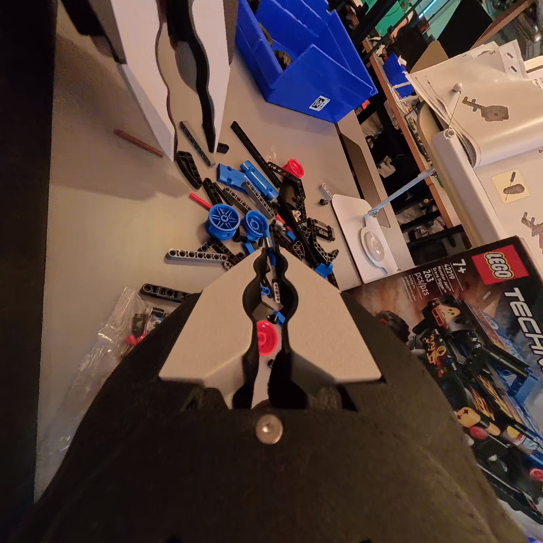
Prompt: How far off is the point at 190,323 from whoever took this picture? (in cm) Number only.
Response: 8.0

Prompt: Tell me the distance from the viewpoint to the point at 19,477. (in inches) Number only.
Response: 4.2

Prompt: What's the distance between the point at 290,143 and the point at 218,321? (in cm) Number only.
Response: 40.0

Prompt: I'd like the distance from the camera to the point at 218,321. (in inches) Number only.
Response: 3.2

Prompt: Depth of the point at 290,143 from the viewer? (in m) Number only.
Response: 0.396

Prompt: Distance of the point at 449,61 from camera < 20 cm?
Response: No

